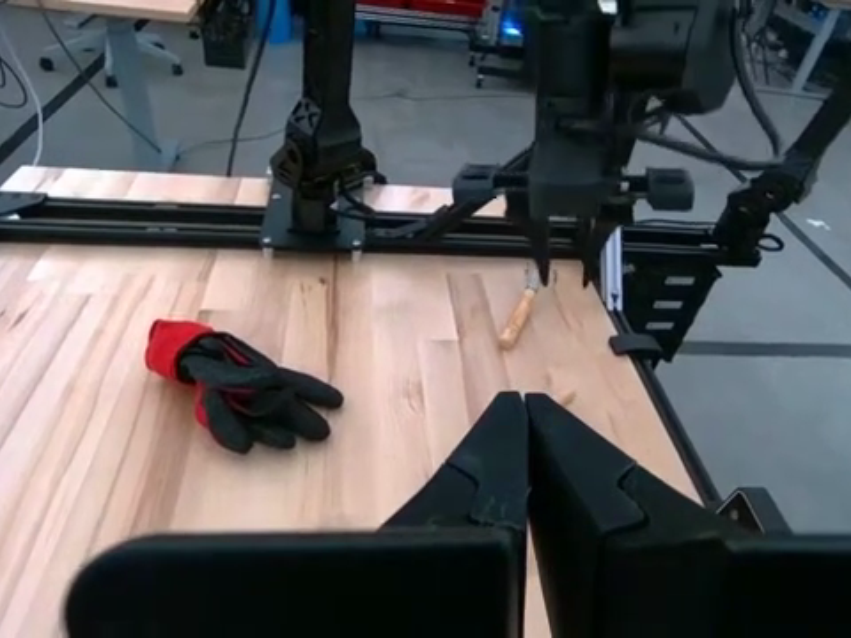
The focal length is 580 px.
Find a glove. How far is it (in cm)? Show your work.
Pixel: (252, 396)
Opposite edges: (145, 350), (323, 439)
Size in pixels = sqrt((323 - 145)**2 + (439 - 350)**2) = 199 px
Physical size ~ 18.0 cm
Distance = focal length * physical size / size in pixels = 580 * 18.0 / 199 = 52.5 cm
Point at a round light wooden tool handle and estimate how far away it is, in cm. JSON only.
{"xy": [522, 312], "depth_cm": 66.5}
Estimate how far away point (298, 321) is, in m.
0.624
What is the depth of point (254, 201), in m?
0.786
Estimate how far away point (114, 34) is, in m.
2.017
